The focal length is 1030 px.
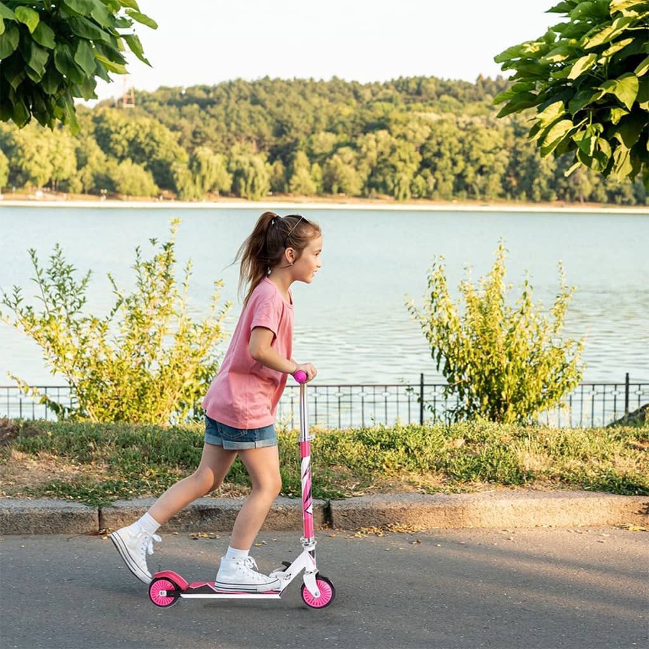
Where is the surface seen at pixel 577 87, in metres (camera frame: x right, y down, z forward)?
(1.53, -1.43, 6.23)

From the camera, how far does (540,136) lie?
6164 mm

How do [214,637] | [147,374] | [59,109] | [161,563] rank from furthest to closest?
[147,374]
[59,109]
[161,563]
[214,637]

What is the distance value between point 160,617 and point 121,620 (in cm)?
17

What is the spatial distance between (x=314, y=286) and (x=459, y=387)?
2789 cm

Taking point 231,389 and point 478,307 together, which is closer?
point 231,389

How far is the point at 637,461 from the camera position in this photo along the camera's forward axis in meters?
6.85

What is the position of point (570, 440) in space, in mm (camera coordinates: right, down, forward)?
(1713, 807, 7188)

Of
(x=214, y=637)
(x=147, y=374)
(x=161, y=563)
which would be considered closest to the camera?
(x=214, y=637)

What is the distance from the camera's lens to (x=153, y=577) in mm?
4703

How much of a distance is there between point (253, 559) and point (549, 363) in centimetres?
571

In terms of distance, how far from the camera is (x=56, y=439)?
714cm

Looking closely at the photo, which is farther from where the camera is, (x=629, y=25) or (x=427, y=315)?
(x=427, y=315)

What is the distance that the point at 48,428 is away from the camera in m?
7.61

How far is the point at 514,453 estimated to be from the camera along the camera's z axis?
6844 millimetres

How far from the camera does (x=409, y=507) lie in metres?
5.95

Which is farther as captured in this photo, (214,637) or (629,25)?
(629,25)

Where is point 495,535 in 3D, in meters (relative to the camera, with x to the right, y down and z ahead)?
(0.97, 1.20, 5.85)

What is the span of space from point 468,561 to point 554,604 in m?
0.70

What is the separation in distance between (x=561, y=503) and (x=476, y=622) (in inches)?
66.3

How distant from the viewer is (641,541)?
226 inches

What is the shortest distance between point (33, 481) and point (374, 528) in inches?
84.0

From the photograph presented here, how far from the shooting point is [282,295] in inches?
189
